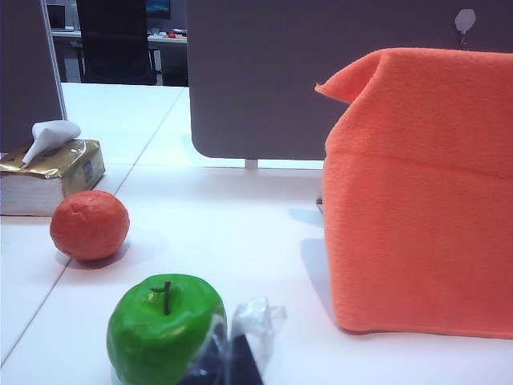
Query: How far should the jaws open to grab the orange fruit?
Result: approx. 2.8 inches
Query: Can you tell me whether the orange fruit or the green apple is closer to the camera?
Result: the green apple
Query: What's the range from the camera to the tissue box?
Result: approx. 18.2 inches
